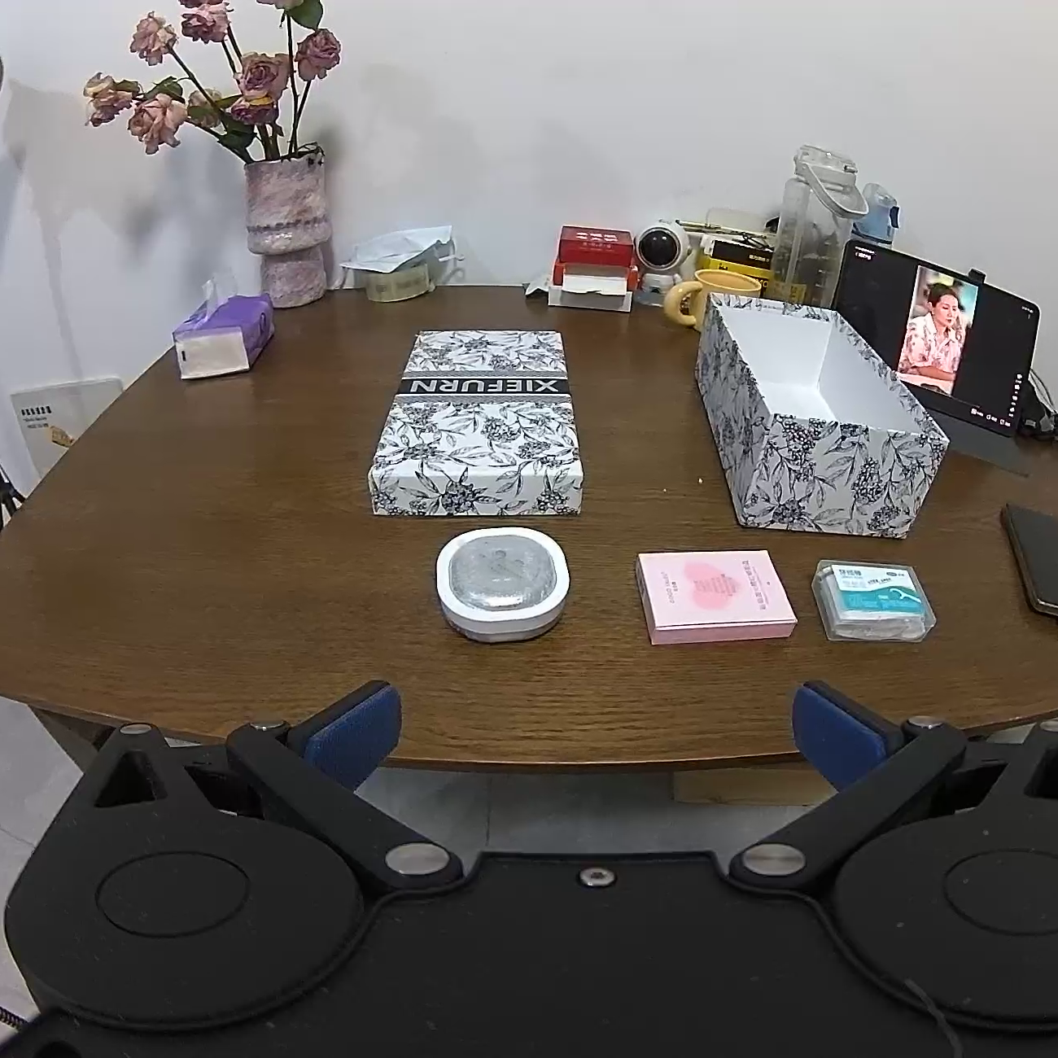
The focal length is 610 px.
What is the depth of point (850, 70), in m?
0.663
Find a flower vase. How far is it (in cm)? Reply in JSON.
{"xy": [289, 229], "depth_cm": 70.2}
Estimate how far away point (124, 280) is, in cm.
79.7
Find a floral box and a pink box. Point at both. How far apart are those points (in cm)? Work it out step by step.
Floral box: at (479, 431), depth ≈ 47.0 cm
Pink box: at (701, 596), depth ≈ 38.0 cm
Gap across the image ≈ 19.9 cm
Depth gap = 47.0 − 38.0 = 9.0 cm
Distance = √(gap across the image² + depth gap²) = √(19.9² + 9.0²) = 21.8 cm
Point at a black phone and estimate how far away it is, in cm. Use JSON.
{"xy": [1053, 578], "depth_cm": 43.3}
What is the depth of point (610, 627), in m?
0.378
